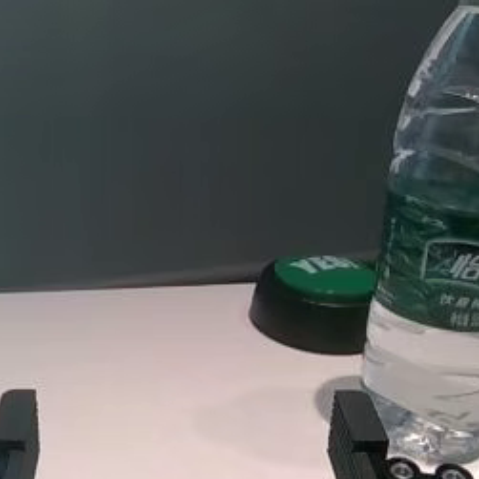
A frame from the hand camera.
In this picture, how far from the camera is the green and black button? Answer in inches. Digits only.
17.0
